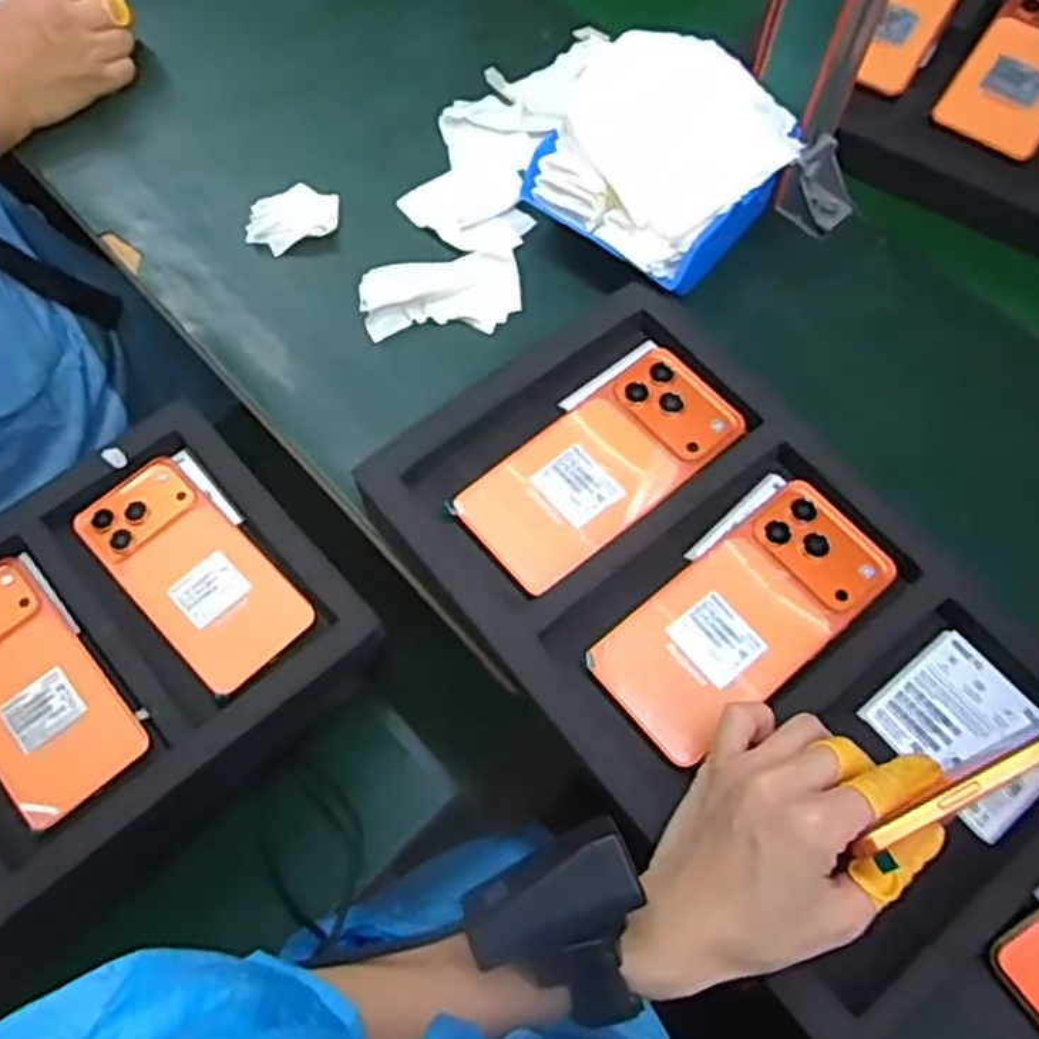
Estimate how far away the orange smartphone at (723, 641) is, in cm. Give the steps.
Edge pixels: (629, 718), (849, 519)
Actual size parallel to the image plane ≈ 15.6 cm
Size in the image = √((849 − 629)² + (718 − 519)²) = 297 px
Focal length ≈ 900 px
Distance = focal length × actual size ÷ size in the image = 900 × 15.6 ÷ 297 = 47.3 cm
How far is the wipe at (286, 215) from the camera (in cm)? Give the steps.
Edge pixels: (245, 239), (339, 196)
Actual size parallel to the image plane ≈ 7.0 cm
Size in the image = √((339 − 245)² + (239 − 196)²) = 103 px
Distance = focal length × actual size ÷ size in the image = 900 × 7.0 ÷ 103 = 61.2 cm
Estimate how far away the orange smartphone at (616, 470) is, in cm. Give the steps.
Edge pixels: (489, 552), (704, 380)
Actual size parallel to the image plane ≈ 15.7 cm
Size in the image = √((704 − 489)² + (552 − 380)²) = 275 px
Distance = focal length × actual size ÷ size in the image = 900 × 15.7 ÷ 275 = 51.4 cm
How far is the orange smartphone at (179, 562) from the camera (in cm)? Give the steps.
Edge pixels: (118, 484), (272, 660)
Actual size parallel to the image plane ≈ 15.0 cm
Size in the image = √((272 − 118)² + (660 − 484)²) = 234 px
Distance = focal length × actual size ÷ size in the image = 900 × 15.0 ÷ 234 = 57.7 cm
